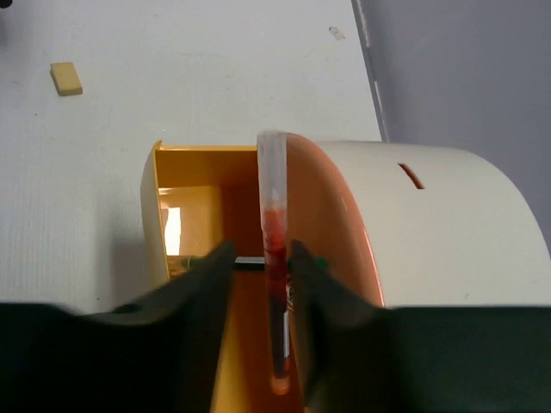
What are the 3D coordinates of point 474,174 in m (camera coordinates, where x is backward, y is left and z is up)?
(-0.239, -0.142, 0.027)

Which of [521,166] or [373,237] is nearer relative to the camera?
[373,237]

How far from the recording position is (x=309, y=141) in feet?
0.663

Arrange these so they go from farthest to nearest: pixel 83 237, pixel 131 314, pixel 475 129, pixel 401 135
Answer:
pixel 401 135, pixel 475 129, pixel 83 237, pixel 131 314

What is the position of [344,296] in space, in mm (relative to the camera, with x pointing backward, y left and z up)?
(-87, -18, -22)

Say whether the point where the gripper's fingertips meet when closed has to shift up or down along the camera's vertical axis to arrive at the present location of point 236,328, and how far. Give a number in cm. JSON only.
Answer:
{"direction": "down", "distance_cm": 7.9}

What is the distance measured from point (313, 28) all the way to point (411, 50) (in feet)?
0.541

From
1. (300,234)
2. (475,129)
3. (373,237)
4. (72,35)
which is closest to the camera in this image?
(373,237)

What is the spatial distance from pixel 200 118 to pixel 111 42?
13.6 cm

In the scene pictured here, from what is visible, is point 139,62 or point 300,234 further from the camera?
point 139,62

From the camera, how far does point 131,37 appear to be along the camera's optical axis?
41.6cm

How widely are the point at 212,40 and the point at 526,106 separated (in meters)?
0.410

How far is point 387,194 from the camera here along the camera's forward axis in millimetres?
184

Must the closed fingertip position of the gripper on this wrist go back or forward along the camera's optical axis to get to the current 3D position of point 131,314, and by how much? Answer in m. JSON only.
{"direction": "back", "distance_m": 0.083}

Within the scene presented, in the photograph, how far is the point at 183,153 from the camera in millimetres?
225

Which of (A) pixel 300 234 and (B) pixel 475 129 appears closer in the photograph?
(A) pixel 300 234

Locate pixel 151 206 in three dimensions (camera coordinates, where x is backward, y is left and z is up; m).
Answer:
(-0.218, 0.080, 0.003)

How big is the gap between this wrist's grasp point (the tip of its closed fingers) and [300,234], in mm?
56

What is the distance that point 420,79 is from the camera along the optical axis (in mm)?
534

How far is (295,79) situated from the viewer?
51.5cm

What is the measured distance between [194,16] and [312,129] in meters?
0.228

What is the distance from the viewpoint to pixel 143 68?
411 mm

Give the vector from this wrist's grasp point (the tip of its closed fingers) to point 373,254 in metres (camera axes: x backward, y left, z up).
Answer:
(-0.011, -0.053, -0.004)

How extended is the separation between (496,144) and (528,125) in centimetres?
4.0

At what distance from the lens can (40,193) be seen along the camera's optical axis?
1.077ft

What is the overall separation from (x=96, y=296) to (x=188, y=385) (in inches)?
11.98

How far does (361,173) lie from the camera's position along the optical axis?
0.187m
